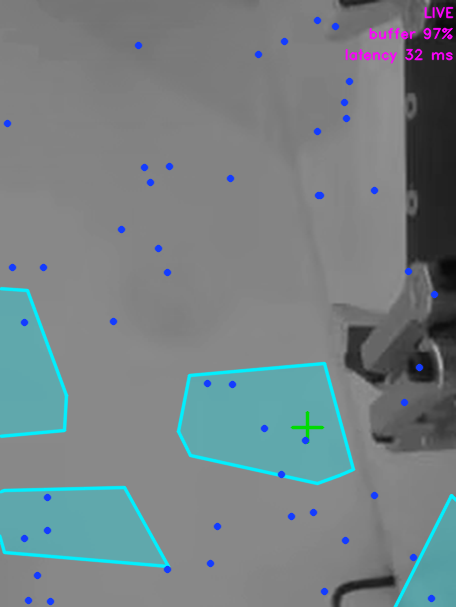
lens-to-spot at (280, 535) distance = 22.7 in
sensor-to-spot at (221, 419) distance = 22.3 in
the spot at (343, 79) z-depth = 18.2 in
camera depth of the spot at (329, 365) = 23.2 in
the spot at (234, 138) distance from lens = 22.6 in
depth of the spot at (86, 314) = 21.3 in
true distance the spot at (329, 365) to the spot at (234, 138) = 8.3 in
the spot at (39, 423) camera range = 21.0 in
